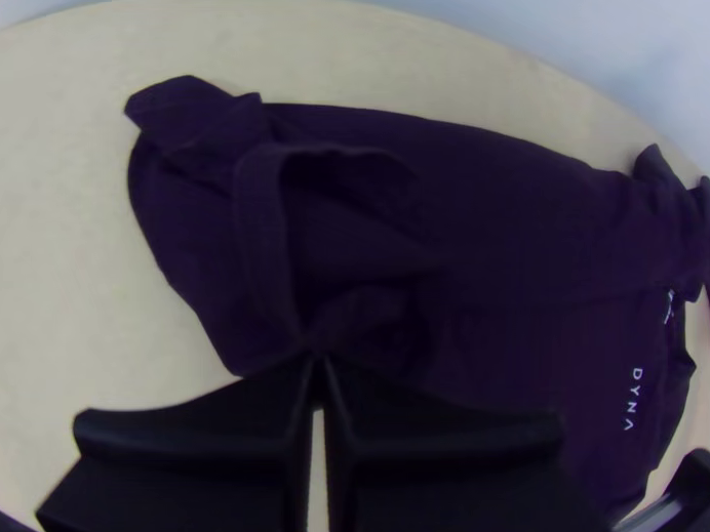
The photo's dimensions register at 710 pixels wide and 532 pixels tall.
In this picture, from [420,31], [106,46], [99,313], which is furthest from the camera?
[420,31]

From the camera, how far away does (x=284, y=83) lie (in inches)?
8.71

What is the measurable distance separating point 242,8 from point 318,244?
0.707ft

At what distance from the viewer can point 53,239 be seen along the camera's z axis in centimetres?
16.6

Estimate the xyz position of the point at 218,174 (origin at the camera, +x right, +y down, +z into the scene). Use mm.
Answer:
(-76, -52, 184)

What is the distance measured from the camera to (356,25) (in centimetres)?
24.7

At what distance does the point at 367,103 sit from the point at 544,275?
0.182 metres

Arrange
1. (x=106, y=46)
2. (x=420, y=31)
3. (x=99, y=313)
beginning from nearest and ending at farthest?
(x=99, y=313) → (x=106, y=46) → (x=420, y=31)

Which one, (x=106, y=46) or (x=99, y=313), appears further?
(x=106, y=46)

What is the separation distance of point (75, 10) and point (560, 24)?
19.77 inches

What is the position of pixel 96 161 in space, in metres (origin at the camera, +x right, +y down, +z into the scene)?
(-0.168, -0.071, 0.181)

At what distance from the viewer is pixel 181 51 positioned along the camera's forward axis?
0.676 ft

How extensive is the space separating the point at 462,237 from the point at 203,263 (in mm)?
163

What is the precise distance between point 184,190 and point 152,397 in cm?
12.3

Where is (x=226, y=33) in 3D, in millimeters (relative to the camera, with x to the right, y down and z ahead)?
(-94, -181, 217)

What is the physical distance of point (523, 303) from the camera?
0.237 m

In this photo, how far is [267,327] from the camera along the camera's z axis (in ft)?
0.586

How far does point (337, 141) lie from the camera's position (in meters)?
0.212

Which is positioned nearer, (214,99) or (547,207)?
(214,99)

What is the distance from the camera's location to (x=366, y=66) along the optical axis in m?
0.240

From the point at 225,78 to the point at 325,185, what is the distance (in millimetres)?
112

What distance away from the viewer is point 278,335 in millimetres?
179

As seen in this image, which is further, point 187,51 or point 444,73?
point 444,73
